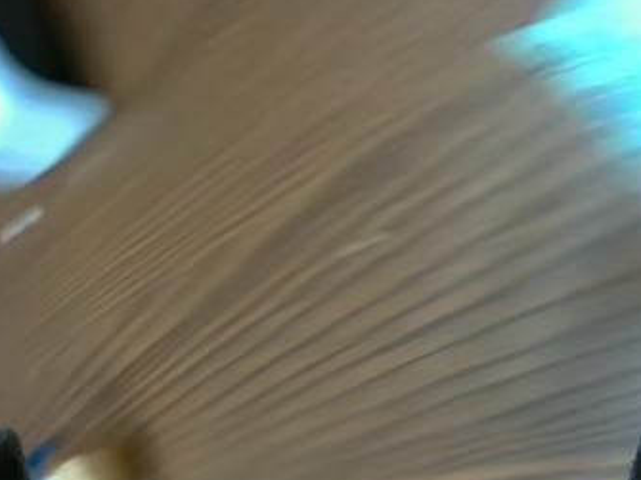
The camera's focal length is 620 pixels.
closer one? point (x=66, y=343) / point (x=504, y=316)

Point (x=504, y=316).

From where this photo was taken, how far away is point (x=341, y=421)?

25.5 centimeters.

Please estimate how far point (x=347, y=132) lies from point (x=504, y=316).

8.8 centimeters.

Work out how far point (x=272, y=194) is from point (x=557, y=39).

12.6 centimeters.

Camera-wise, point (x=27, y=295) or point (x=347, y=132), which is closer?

Point (x=347, y=132).

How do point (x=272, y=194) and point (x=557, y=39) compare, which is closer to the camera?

Point (x=557, y=39).

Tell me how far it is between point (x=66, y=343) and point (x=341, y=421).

21.1 centimeters.

